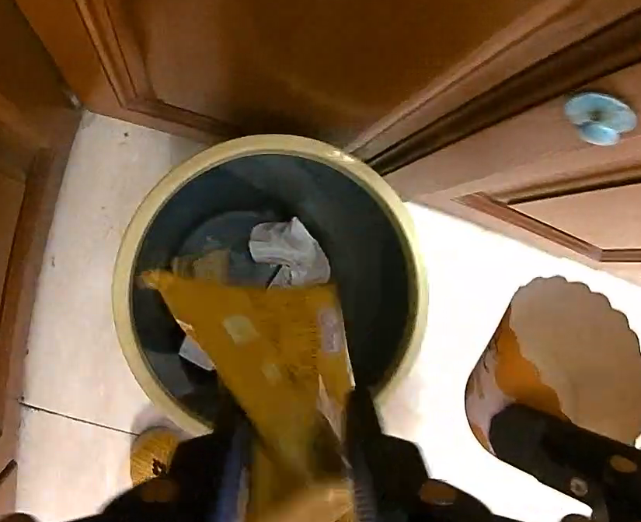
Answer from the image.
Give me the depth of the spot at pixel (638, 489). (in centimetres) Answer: ~8.2 cm
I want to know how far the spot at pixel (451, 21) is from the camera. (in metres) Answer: ~0.190 m
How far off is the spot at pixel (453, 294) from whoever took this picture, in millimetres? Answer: ~623 mm
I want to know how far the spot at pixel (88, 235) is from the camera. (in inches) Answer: ~20.0 in
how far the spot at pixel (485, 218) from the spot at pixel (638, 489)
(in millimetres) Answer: ~487 mm
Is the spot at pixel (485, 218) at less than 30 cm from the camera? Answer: no
